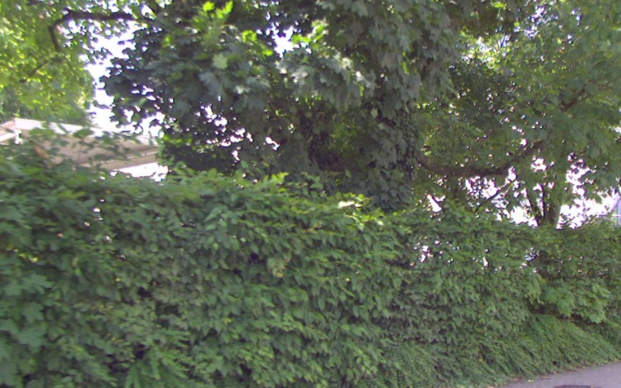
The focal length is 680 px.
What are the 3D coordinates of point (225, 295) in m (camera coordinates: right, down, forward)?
(-0.67, 0.78, 5.35)

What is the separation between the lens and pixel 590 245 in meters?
9.47

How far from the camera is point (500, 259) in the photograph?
7.95 metres

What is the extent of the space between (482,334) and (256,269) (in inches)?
127

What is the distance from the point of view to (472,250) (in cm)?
751

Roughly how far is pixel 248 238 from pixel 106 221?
4.08 feet

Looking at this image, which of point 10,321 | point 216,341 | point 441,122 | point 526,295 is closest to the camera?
point 10,321

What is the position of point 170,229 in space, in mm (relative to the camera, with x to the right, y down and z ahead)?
(-1077, 262, 5177)

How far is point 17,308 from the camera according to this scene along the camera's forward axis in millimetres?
4255

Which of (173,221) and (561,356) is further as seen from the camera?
(561,356)

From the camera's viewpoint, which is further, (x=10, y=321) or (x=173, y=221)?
(x=173, y=221)

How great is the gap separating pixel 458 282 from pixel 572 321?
289 cm

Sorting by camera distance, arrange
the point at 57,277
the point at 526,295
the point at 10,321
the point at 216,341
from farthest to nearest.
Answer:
the point at 526,295 > the point at 216,341 > the point at 57,277 > the point at 10,321

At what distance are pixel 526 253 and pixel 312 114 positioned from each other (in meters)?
3.10

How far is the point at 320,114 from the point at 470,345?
125 inches

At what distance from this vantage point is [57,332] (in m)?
4.49

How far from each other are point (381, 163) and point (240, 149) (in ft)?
11.0

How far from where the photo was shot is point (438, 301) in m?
7.22

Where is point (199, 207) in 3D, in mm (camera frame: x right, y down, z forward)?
(-904, 106, 5528)

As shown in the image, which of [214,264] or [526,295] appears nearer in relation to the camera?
[214,264]

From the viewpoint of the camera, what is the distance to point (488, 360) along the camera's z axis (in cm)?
779

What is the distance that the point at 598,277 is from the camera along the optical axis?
964 cm

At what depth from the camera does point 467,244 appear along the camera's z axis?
7492 millimetres
